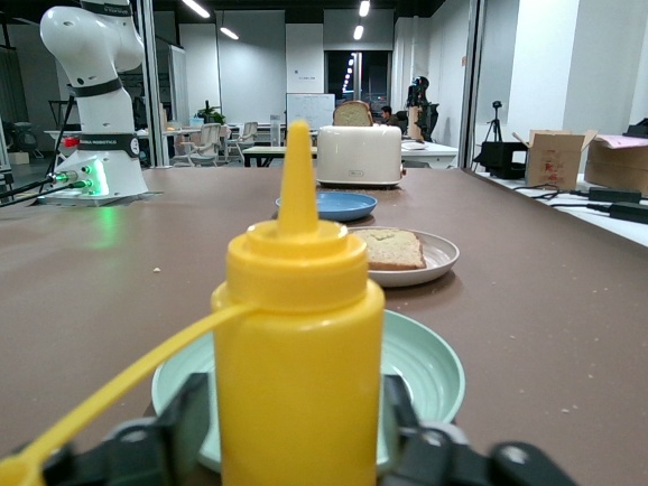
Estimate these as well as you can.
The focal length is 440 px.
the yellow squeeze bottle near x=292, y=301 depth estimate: 10 centimetres
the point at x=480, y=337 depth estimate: 37 centimetres
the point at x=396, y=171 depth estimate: 117 centimetres
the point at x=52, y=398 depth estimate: 29 centimetres
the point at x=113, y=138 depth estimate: 95 centimetres
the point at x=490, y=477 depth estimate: 10 centimetres
